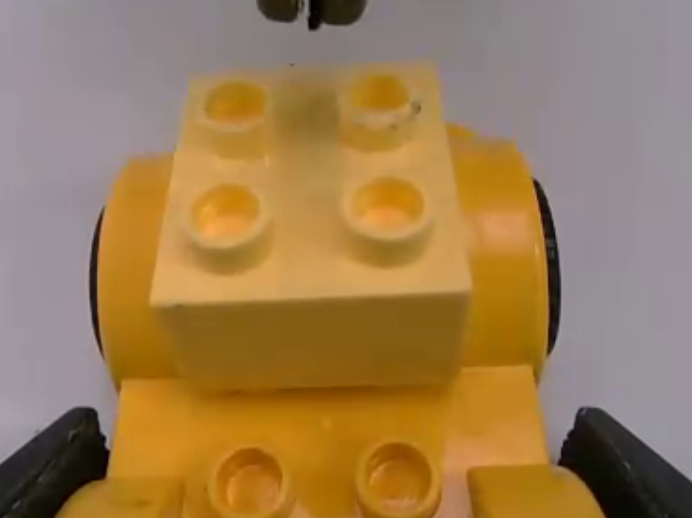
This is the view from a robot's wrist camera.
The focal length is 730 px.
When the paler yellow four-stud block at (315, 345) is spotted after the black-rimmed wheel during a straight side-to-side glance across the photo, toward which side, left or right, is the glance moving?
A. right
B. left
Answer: B
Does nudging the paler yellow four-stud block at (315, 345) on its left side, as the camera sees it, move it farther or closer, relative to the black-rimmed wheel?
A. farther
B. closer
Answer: B
